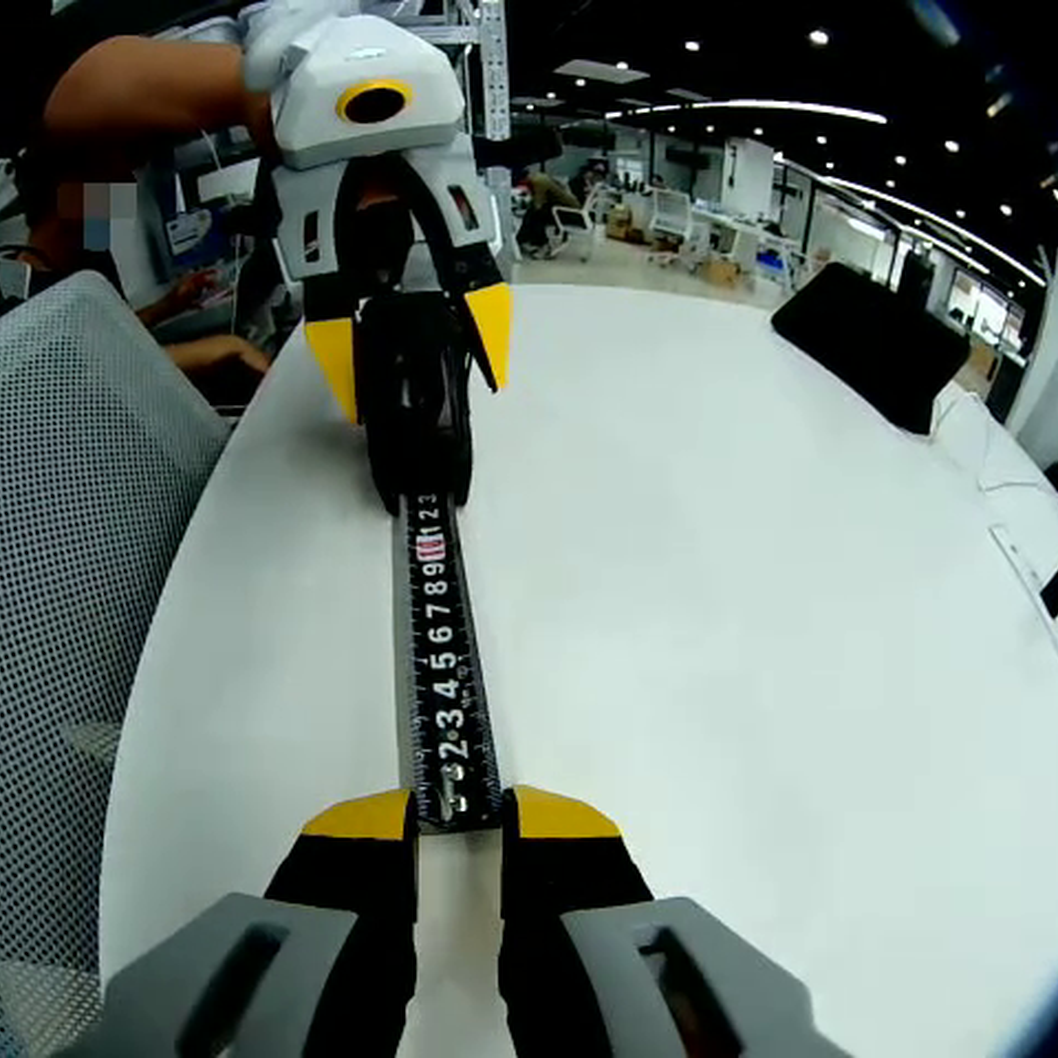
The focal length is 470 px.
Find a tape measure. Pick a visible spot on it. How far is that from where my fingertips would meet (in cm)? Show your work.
Where the fingertips would meet: pixel (474, 771), depth: about 12.5 cm
Tape measure: pixel (448, 721), depth: about 13.1 cm
Ahead = object depth - fingertip depth = 13.1 - 12.5 = 0.6 cm
Right of the fingertips: about -0.8 cm
Down from the fingertips: about -1.4 cm
Total distance = sqrt(ahead^2 + right^2 + down^2) = sqrt(0.6^2 + (-0.8)^2 + (-1.4)^2) = 1.7 cm
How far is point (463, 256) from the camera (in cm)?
17.3
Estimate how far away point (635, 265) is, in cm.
299.3
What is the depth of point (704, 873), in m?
0.104
